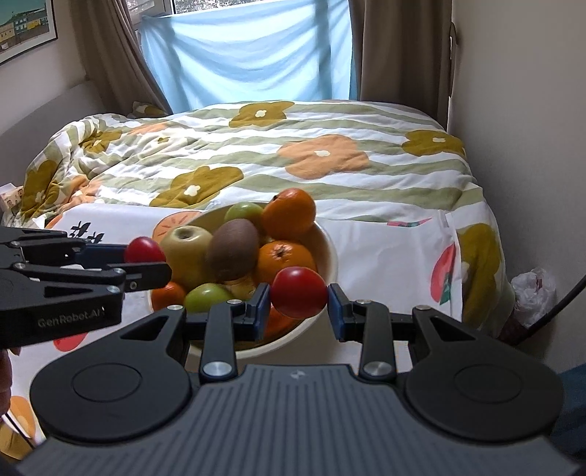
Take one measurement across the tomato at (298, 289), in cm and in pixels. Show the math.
Real span ≈ 2.7 cm
Opposite edges: (298, 267), (298, 319)
Span in pixels = 319 - 267 = 52 px
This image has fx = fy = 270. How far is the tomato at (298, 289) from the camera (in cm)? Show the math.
Distance from the camera = focal length × real span / span in pixels = 270 × 2.7 / 52 = 14.0 cm
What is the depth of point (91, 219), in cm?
40.8
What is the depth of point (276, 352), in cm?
22.7
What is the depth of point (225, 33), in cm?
124.5
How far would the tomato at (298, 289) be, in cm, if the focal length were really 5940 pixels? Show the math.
Distance from the camera = focal length × real span / span in pixels = 5940 × 2.7 / 52 = 308.4 cm
